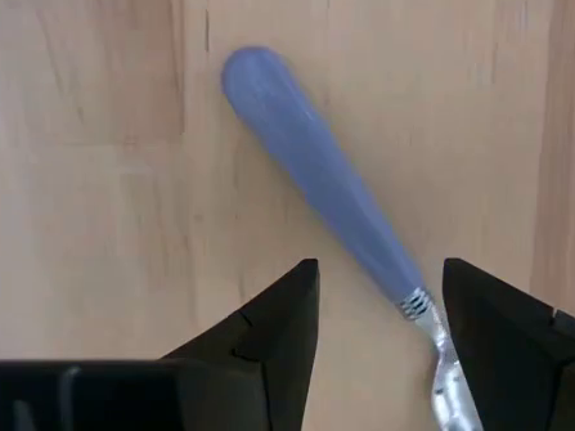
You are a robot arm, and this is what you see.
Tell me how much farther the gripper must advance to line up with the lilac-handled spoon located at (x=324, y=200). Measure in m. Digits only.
0.020
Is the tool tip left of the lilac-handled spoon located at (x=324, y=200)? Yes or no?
No.
